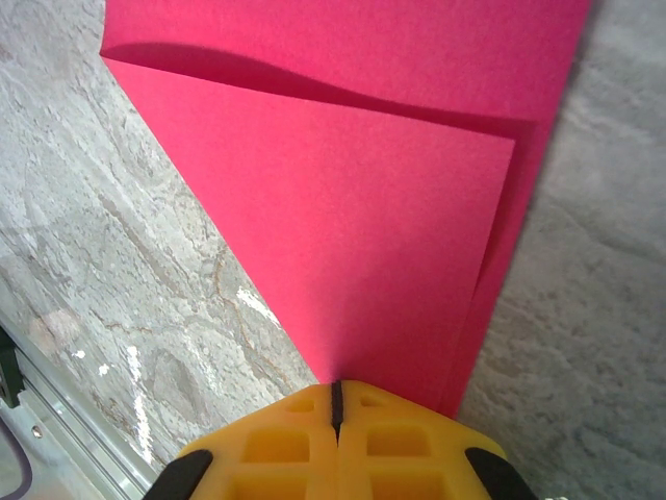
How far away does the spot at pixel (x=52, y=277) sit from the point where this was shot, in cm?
18.5 cm

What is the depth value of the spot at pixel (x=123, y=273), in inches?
5.6 in

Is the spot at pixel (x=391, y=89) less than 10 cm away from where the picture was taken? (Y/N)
Y

